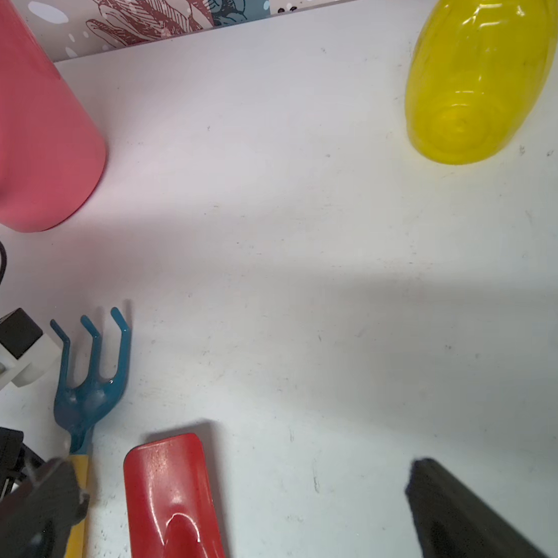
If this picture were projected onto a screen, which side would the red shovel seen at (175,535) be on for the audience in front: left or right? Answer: left
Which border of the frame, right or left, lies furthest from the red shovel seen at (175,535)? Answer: right
